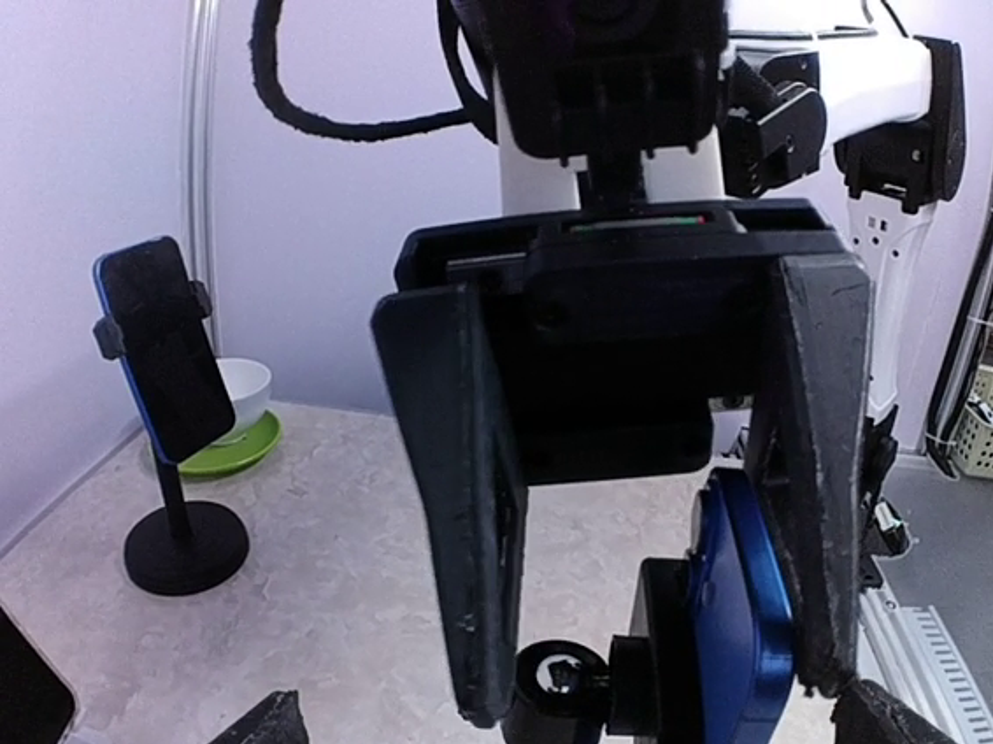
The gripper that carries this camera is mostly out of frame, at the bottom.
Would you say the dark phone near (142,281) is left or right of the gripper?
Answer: left
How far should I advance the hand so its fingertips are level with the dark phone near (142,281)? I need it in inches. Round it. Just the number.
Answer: 11
